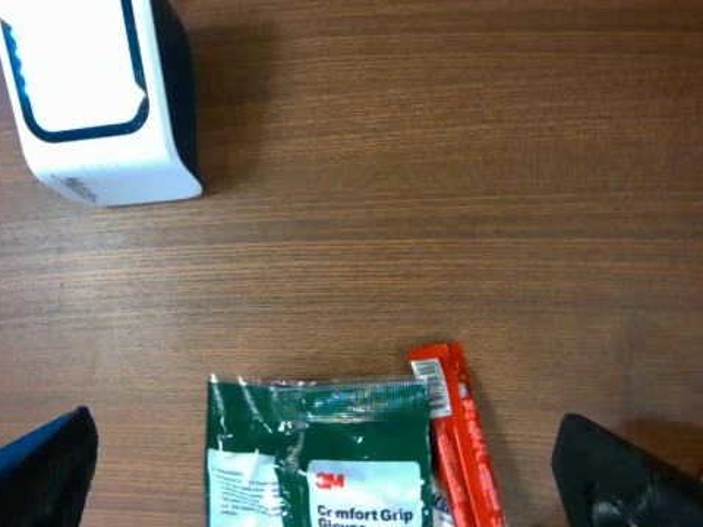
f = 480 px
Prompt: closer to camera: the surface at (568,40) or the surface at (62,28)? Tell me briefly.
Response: The nearer one is the surface at (62,28).

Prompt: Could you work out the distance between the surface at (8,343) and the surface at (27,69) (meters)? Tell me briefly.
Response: About 0.18 m, straight-line.

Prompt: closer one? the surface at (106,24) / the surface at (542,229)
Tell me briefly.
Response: The surface at (106,24), by the look of it.

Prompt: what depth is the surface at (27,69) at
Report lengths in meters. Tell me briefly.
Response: I'd say 0.24 m.

